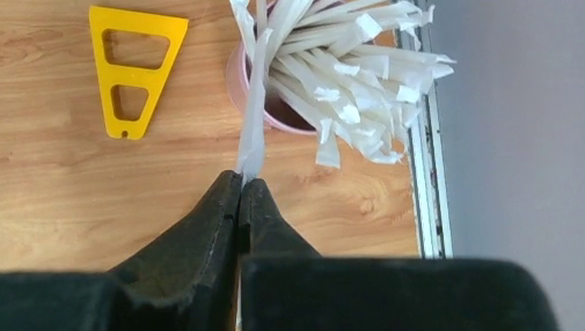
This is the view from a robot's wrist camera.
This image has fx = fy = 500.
> What's the z-distance of the spot at x=525, y=7 from the camera?
[a] 42 cm [b] 21 cm
a
> Which is nearest the camera out of the spot at x=467, y=137 and the spot at x=68, y=307?
[a] the spot at x=68, y=307 [b] the spot at x=467, y=137
a
> Give me the depth of the spot at x=527, y=89.
[a] 209 cm [b] 457 cm [c] 96 cm [d] 44 cm
d
